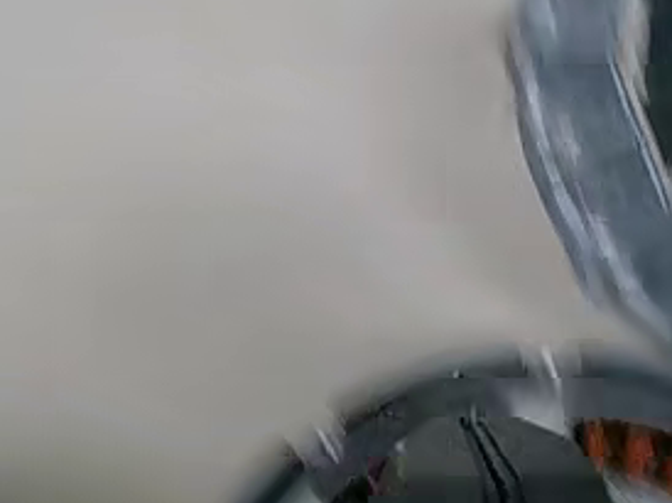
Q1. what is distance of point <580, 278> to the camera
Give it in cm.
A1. Depth: 13.7 centimetres.

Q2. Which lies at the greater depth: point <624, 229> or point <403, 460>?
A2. My answer is point <624, 229>.

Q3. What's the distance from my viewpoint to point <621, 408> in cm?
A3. Roughly 13.3 centimetres.

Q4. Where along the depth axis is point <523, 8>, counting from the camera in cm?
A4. Around 13.6 centimetres.

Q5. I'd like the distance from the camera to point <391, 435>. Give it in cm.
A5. That's 13.3 centimetres.

